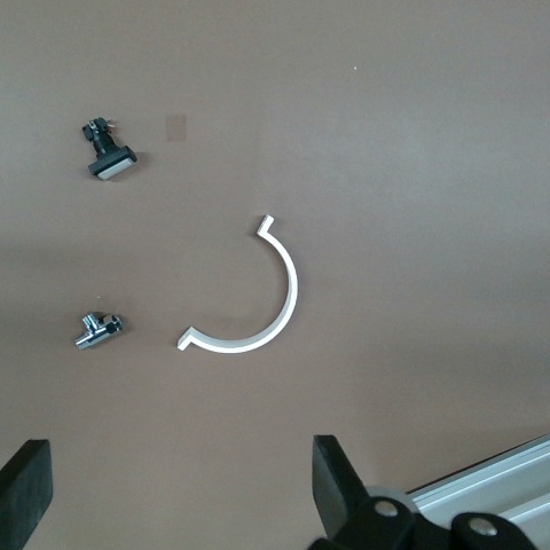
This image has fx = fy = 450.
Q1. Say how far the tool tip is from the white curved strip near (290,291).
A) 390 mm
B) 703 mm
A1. A

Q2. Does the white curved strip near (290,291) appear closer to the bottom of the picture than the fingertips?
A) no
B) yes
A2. A

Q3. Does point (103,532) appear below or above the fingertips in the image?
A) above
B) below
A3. B

